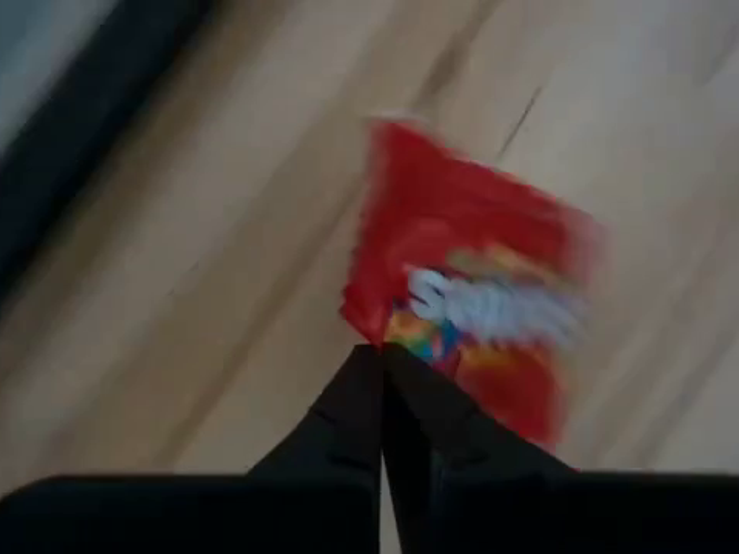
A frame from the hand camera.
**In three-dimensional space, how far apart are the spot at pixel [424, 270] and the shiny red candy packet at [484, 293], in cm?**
About 1.6 centimetres

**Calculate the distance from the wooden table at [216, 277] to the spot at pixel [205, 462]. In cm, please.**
About 5.1 centimetres

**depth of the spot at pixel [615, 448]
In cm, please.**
About 14.1 centimetres

